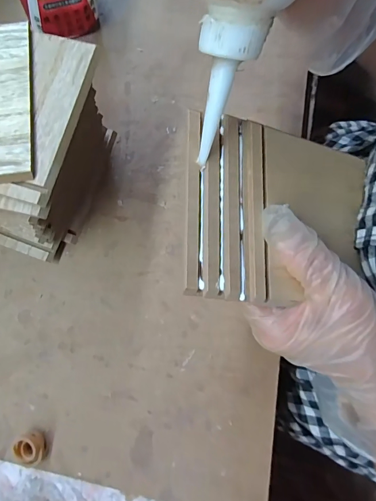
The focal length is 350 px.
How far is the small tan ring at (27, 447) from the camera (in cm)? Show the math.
Edges: (30, 430), (30, 465)
Actual span ≈ 2.5 cm
Apparent span = 465 - 430 = 35 px
Depth = focal length · actual span / apparent span = 350 · 2.5 / 35 = 25.0 cm
